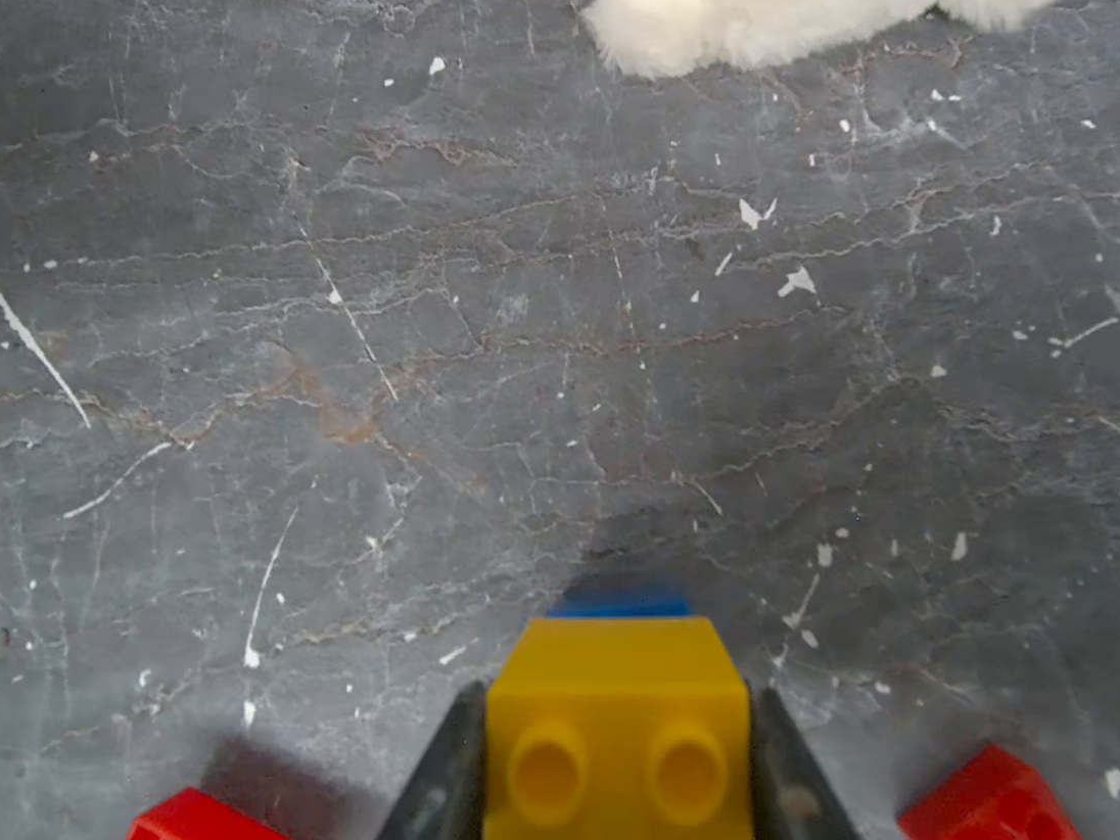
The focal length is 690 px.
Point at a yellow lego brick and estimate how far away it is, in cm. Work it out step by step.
Pixel: (614, 825)
Opposite edges: (486, 778), (747, 778)
Size in the image = 747 - 486 = 261 px
Actual size ~ 2.9 cm
Distance = focal length * actual size / size in the image = 690 * 2.9 / 261 = 7.7 cm
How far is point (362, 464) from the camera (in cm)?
19.2
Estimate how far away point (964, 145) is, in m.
0.214
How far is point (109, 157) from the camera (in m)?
0.215
